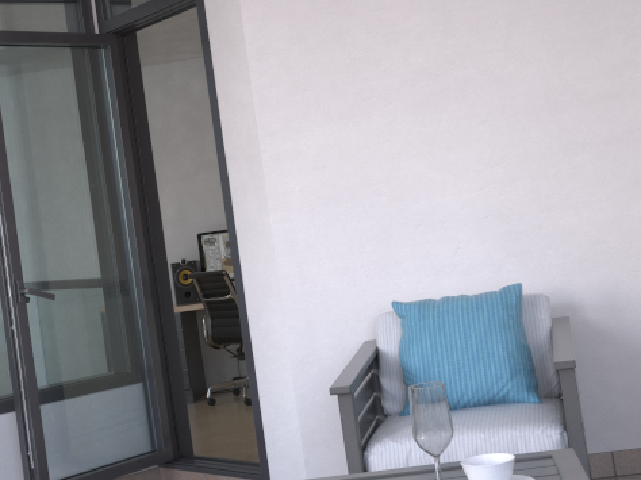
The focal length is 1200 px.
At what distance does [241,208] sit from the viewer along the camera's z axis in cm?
496

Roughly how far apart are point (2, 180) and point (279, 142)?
1209mm

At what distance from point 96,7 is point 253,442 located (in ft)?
9.26

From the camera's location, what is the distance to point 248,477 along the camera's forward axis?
5151mm

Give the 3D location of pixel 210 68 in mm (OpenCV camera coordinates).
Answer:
(-464, -723, 5017)

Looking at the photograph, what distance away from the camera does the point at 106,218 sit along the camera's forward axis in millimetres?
5502

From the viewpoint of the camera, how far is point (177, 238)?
32.1 feet

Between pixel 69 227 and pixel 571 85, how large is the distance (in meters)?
2.27

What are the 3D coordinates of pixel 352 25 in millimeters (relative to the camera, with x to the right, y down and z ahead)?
(127, -860, 4761)

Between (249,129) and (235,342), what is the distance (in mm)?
4231

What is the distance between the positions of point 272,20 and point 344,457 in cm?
177

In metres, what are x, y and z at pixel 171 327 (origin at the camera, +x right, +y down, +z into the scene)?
(-0.72, 0.42, 5.76)

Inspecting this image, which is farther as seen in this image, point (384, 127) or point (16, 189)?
point (16, 189)

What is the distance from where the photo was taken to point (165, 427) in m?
5.59

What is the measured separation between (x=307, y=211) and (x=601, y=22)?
1.37 metres

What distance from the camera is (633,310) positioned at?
4677 millimetres

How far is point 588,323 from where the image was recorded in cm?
470

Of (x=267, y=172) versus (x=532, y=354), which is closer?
(x=532, y=354)

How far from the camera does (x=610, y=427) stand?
4704 mm

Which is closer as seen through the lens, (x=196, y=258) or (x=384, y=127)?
(x=384, y=127)

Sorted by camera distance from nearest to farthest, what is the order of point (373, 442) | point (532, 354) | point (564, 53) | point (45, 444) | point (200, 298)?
point (373, 442), point (532, 354), point (564, 53), point (45, 444), point (200, 298)

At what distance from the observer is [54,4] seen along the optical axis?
5.63 metres

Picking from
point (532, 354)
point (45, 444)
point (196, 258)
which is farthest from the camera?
point (196, 258)
